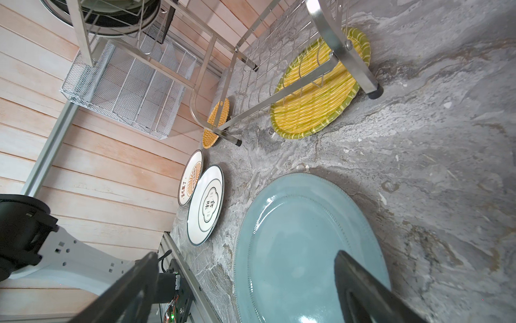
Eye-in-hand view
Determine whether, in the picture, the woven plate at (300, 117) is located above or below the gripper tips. above
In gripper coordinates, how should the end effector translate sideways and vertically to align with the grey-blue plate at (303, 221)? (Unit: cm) 8.0 centimeters to the right, then 9.0 centimeters down
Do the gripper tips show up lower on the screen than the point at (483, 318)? no
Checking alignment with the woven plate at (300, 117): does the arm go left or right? right
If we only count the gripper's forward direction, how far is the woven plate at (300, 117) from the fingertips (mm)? ~239 millimeters
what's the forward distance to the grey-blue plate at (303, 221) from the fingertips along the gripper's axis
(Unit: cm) ~11.6 centimeters
